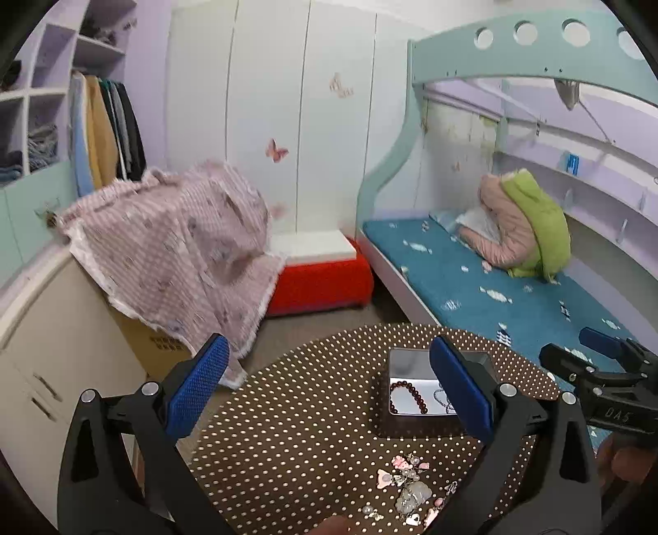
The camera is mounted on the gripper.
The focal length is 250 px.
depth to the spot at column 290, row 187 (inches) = 54
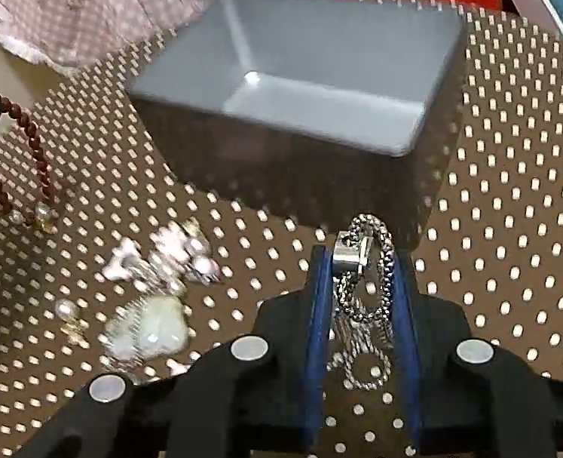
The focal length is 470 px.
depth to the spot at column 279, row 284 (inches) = 8
